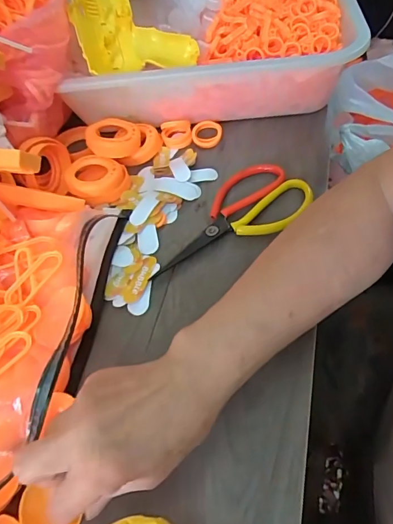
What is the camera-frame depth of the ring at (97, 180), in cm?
42.9
